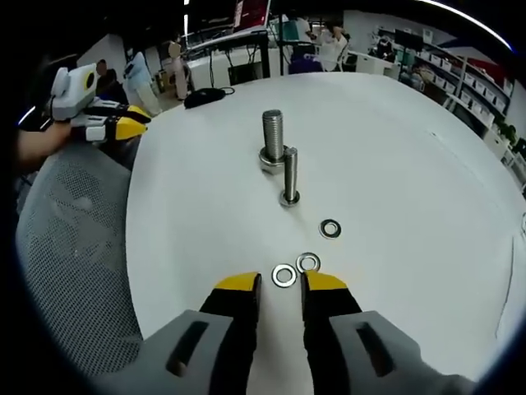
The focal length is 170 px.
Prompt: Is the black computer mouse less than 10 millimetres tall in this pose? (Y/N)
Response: N

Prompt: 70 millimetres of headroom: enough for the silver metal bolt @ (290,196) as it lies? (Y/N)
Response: Y

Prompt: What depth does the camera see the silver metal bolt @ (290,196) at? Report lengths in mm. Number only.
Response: 154

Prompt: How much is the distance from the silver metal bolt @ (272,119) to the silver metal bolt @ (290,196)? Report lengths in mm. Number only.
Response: 71

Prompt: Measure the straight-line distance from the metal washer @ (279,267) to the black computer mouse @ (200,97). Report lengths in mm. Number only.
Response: 419

